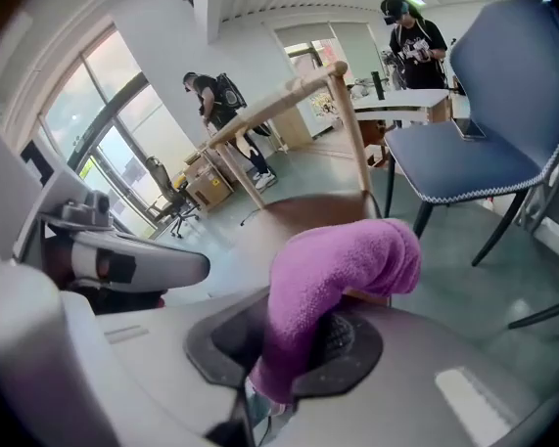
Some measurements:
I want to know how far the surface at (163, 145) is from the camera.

2.1 m

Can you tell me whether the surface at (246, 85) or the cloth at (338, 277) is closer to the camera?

The cloth at (338, 277)

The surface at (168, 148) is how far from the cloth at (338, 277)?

3.3 m

